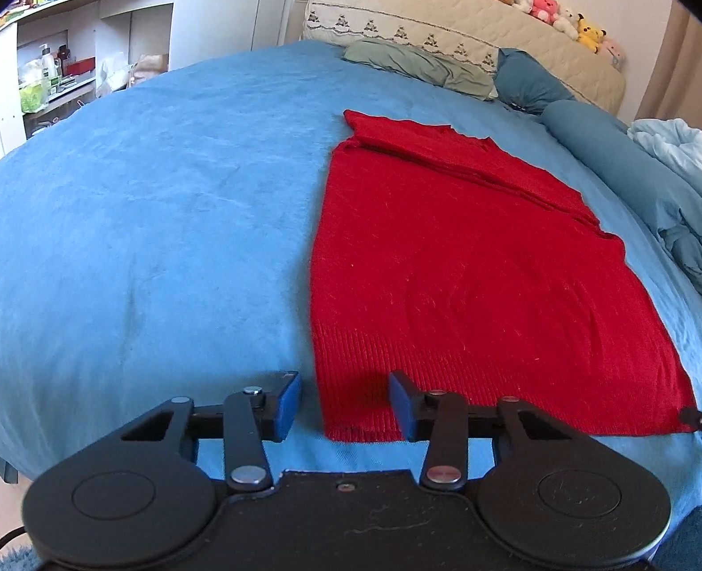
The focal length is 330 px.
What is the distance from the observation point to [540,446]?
0.062m

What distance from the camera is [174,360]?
0.138m

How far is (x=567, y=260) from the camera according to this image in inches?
11.33

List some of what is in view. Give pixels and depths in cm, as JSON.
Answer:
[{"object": "red knitted garment", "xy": [461, 280], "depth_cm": 21.9}, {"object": "green pillow", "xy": [417, 67], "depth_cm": 107.7}, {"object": "blue bed sheet", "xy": [150, 227], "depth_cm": 19.9}, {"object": "cream embroidered pillow", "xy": [407, 30], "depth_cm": 125.2}]

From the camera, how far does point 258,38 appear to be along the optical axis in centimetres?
121.3

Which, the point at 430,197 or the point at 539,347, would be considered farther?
the point at 430,197

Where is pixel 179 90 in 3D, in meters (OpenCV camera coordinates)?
(-0.300, -0.350, 0.453)

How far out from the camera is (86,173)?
0.764ft

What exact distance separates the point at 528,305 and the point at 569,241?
0.578 feet

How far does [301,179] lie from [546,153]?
2.326 ft

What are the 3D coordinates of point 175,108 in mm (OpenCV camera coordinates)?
(-259, -268, 389)

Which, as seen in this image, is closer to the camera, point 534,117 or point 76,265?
point 76,265

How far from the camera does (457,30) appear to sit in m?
1.206

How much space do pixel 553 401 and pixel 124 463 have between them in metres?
0.205

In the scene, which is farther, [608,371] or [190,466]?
[608,371]

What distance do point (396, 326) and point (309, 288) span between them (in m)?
0.055

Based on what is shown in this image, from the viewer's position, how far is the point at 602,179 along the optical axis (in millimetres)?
679

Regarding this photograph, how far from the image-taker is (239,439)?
7.1 centimetres
